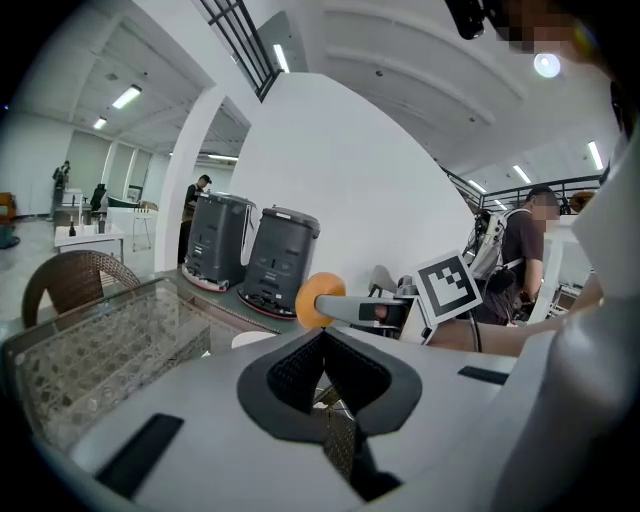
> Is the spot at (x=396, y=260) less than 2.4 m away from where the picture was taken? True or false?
true
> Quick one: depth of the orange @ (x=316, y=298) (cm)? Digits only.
19.4
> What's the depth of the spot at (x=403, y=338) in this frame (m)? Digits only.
0.130
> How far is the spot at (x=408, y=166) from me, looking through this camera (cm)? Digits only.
171.8
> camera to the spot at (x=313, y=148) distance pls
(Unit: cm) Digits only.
178.4
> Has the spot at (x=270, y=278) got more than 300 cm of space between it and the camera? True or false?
false
